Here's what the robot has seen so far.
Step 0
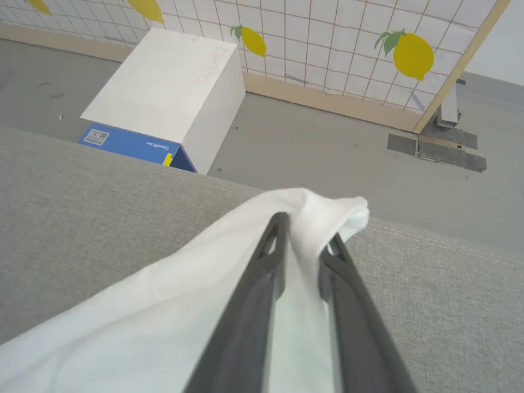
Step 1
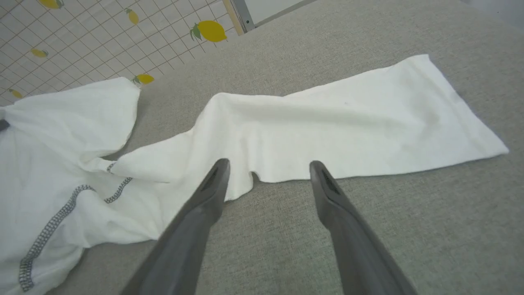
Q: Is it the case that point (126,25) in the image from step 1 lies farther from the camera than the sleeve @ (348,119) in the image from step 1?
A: yes
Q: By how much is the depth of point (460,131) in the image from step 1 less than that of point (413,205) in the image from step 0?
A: 431 mm
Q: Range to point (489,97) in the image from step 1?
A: approx. 150 mm
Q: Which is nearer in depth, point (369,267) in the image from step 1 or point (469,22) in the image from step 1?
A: point (369,267) in the image from step 1
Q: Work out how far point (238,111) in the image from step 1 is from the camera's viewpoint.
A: approx. 190 mm
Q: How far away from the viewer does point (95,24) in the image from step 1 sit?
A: approx. 632 mm
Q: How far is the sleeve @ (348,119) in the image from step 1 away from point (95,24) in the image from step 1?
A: approx. 858 mm
